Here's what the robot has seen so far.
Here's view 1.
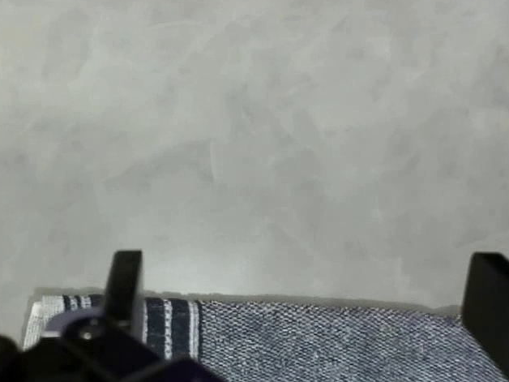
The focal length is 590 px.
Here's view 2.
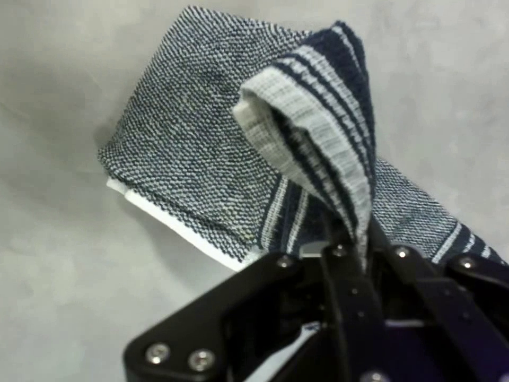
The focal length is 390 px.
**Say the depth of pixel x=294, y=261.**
12.0 cm

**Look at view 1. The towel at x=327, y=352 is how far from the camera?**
46.1 cm

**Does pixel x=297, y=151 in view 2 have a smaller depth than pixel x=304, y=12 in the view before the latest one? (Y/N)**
Y

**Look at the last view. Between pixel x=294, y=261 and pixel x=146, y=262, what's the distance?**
25.4 cm

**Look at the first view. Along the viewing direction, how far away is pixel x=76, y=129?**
39.3 cm

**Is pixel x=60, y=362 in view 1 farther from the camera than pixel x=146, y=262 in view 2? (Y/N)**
N

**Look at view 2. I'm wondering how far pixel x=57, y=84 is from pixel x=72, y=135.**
4.0 cm

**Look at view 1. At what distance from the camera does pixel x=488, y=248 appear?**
53.5 cm

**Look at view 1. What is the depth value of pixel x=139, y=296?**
13.3 cm

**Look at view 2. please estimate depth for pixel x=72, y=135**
32.7 cm

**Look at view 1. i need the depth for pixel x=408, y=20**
47.8 cm

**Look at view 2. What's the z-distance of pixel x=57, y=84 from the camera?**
32.1 cm

